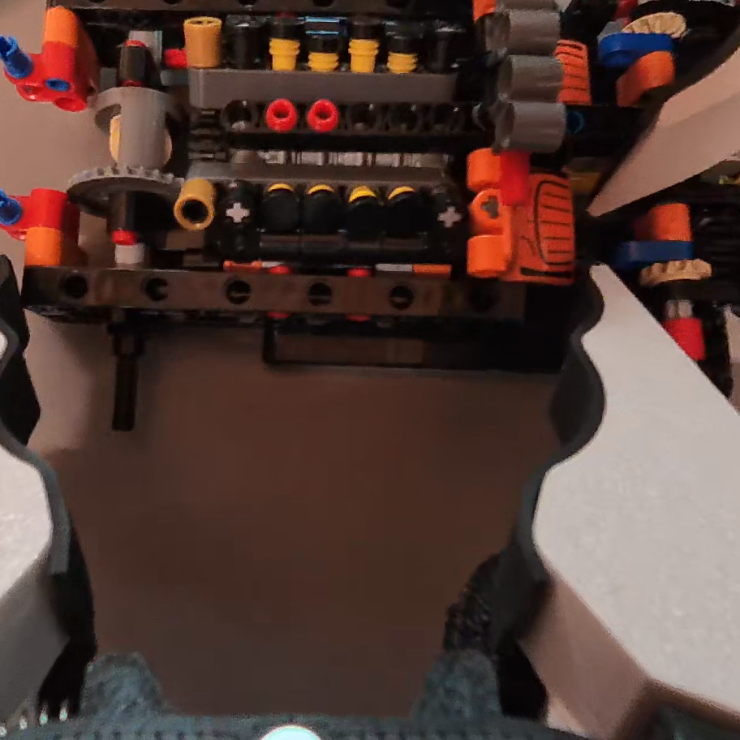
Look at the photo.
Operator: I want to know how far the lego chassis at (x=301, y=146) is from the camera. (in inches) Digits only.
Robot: 5.2
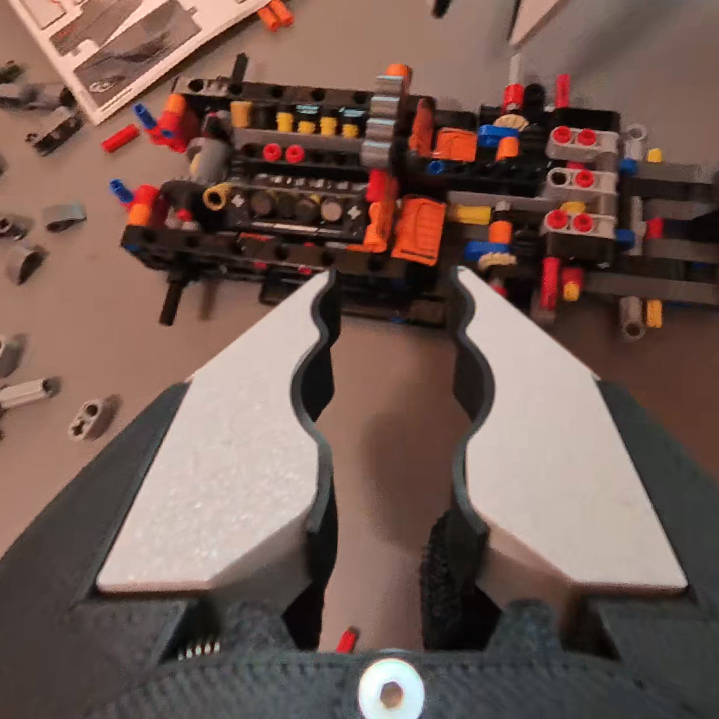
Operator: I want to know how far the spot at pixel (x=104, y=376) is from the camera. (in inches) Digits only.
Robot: 8.2
